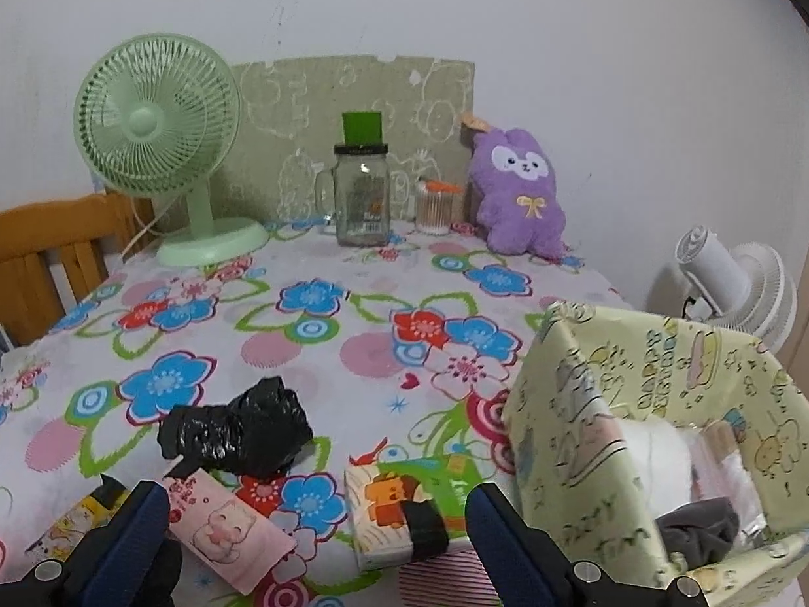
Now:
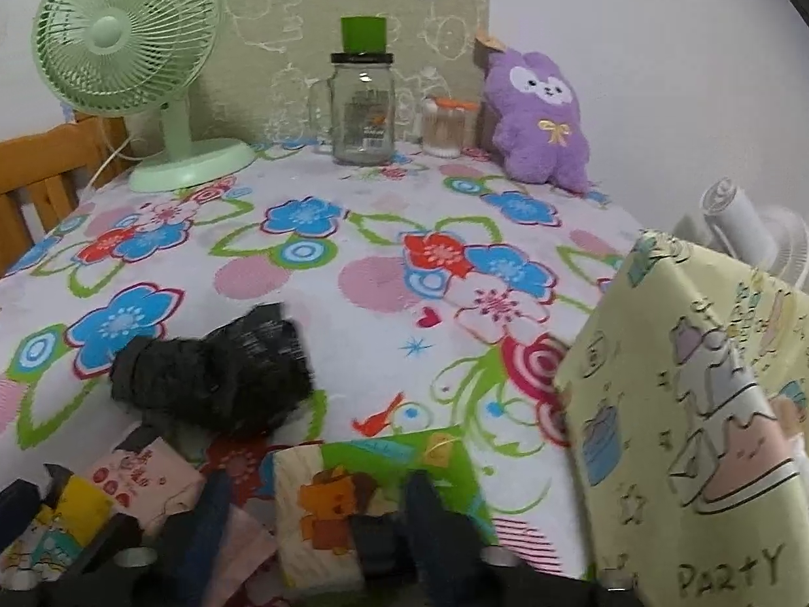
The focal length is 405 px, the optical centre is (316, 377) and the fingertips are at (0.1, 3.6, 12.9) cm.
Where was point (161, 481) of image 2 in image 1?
[205, 500]
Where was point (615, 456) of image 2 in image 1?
[531, 461]
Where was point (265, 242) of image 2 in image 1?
[281, 320]
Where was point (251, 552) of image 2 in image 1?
[275, 548]
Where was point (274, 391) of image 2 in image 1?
[282, 442]
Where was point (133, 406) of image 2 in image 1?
[182, 447]
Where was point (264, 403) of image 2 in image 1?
[276, 450]
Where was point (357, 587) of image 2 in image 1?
[353, 571]
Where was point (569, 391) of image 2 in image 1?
[510, 423]
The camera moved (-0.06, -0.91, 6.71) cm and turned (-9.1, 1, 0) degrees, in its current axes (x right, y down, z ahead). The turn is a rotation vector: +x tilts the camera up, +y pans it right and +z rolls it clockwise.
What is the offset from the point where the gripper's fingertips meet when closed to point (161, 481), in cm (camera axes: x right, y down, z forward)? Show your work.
In image 1: (205, 500)
Lens distortion: small
Without the rotation = (205, 500) rotated by (9.1, -1, 0) degrees = (201, 433)
Disparity in y = 433 - 481 = -48 px
Pixels from centre = 433 - 377 = 56 px
Depth = (focal length * move down - pixels from centre * move ahead) / disparity = (405 * (-0.91) - 56 * 6.71) / (-48) = (-368.55 - 375.76) / (-48) = -744.31 / (-48) = 15.5 cm
Right of the camera: about -6.5 cm
Down from the camera: about 4.3 cm
Offset = (right, down, depth) - fingertips = (-6.5, 4.3, 15.5) - (0.1, 3.6, 12.9) = (-6.6, 0.7, 2.6) cm
Between the fingers? no
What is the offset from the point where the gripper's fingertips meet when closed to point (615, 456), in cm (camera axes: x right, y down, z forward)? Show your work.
In image 1: (531, 461)
Lens distortion: too large to triangulate
Depth: about 11.4 cm
Right of the camera: about 10.7 cm
Down from the camera: about 2.8 cm
Offset = (right, down, depth) - fingertips = (10.7, 2.8, 11.4) - (0.1, 3.6, 12.9) = (10.6, -0.8, -1.5) cm
Between the fingers? no
